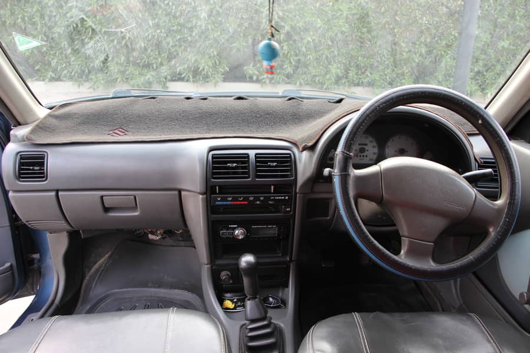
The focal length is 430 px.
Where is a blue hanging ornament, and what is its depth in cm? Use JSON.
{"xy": [268, 55], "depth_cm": 103.8}
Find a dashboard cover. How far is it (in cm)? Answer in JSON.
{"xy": [190, 120], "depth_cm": 114.6}
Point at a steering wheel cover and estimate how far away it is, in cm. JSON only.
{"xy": [494, 145], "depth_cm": 82.0}
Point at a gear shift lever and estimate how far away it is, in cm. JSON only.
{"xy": [249, 274], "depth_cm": 97.8}
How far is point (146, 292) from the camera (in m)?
1.326
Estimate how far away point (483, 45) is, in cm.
106.0
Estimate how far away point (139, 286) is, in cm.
134.5
